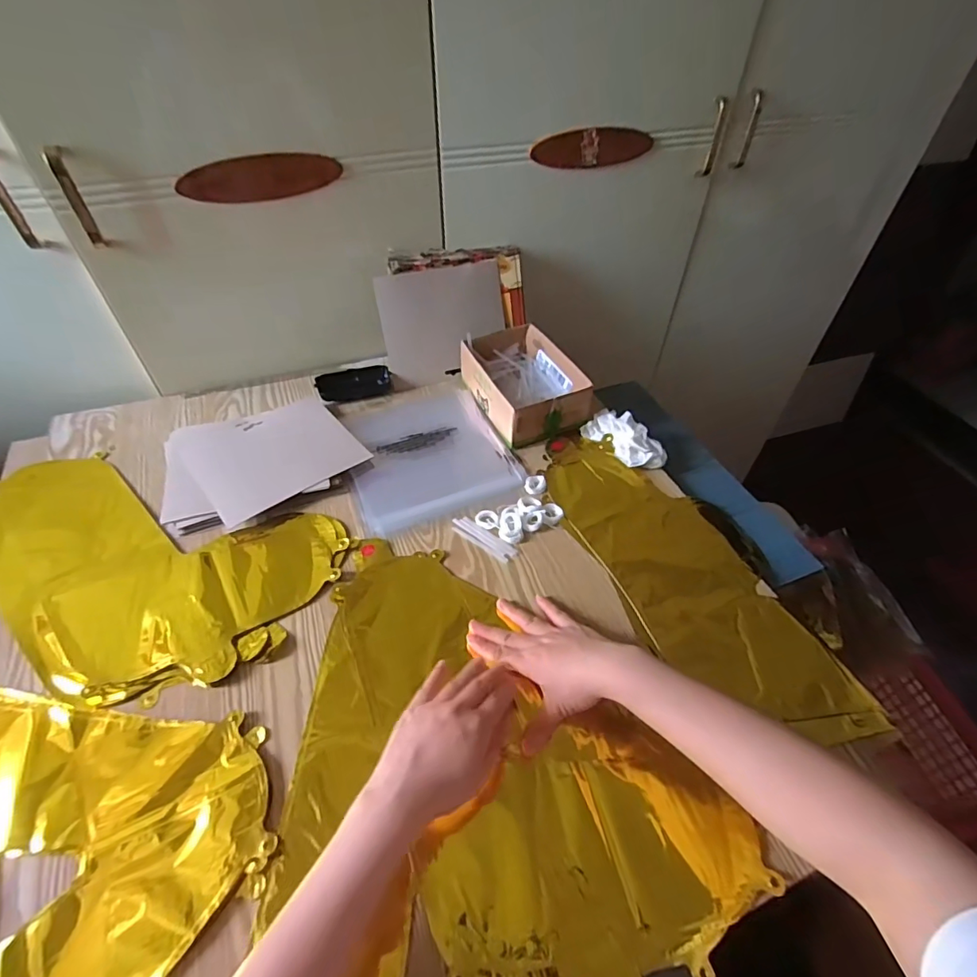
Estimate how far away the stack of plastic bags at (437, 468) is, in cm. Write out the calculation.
Endpoints: (360, 515), (521, 465)
Actual size ≈ 22.9 cm
Apparent size = √((521 - 360)² + (515 - 465)²) = 169 px
Focal length ≈ 500 px
Distance from the camera = focal length · actual size / apparent size = 500 · 22.9 / 169 = 67.8 cm
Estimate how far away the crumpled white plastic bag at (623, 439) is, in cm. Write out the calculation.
Endpoints: (593, 417), (665, 463)
Actual size ≈ 11.5 cm
Apparent size = √((665 - 593)² + (463 - 417)²) = 85 px
Distance from the camera = focal length · actual size / apparent size = 500 · 11.5 / 85 = 67.6 cm
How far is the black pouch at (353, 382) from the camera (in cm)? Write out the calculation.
Endpoints: (317, 391), (391, 378)
Actual size ≈ 11.6 cm
Apparent size = √((391 - 317)² + (391 - 378)²) = 75 px
Distance from the camera = focal length · actual size / apparent size = 500 · 11.6 / 75 = 77.3 cm
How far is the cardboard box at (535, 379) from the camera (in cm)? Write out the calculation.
Endpoints: (490, 334), (564, 431)
Actual size ≈ 17.8 cm
Apparent size = √((564 - 490)² + (431 - 334)²) = 122 px
Distance from the camera = focal length · actual size / apparent size = 500 · 17.8 / 122 = 73.0 cm
